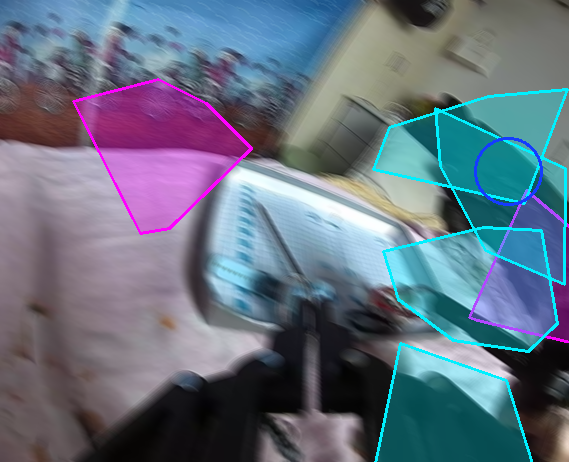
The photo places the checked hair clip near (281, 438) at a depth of 16.6 cm.
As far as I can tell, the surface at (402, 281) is 39.5 cm from the camera.
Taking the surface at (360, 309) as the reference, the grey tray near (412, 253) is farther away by 13.4 cm.
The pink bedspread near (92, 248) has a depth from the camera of 19.6 cm.
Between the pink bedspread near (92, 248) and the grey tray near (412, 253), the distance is 47.8 cm.
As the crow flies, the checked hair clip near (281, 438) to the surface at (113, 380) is 13.7 cm.
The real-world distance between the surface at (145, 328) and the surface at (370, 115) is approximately 115.4 cm.
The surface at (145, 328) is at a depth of 17.6 cm.
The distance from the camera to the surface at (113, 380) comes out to 13.3 cm.
